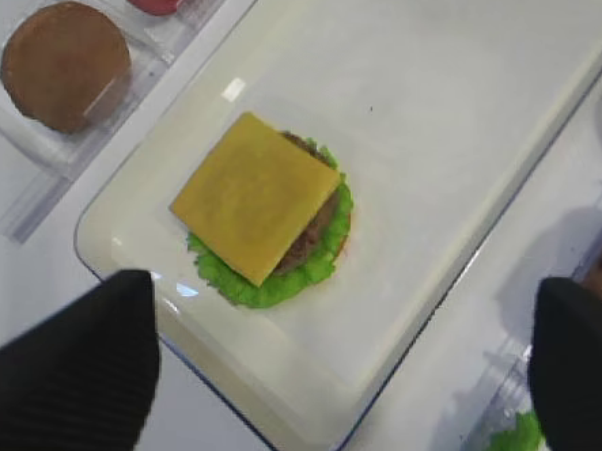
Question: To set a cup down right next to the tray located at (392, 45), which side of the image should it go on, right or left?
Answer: right

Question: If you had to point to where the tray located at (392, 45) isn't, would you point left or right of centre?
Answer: left

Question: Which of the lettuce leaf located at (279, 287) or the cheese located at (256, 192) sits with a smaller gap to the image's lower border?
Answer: the lettuce leaf

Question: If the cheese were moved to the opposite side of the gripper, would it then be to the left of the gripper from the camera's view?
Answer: no

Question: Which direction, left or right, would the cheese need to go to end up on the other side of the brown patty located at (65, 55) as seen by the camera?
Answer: left

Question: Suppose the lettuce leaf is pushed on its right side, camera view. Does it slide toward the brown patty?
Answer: yes

